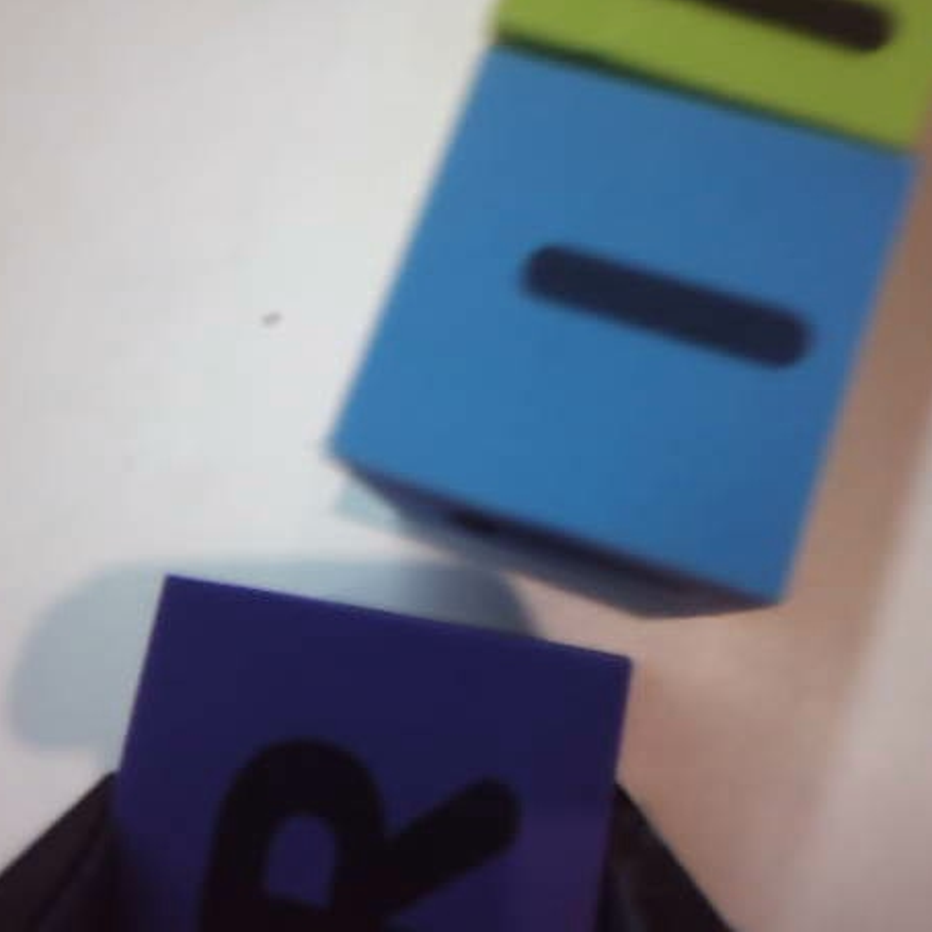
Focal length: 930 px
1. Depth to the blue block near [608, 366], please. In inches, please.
3.9 in.
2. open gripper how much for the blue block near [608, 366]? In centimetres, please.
4.9 cm.
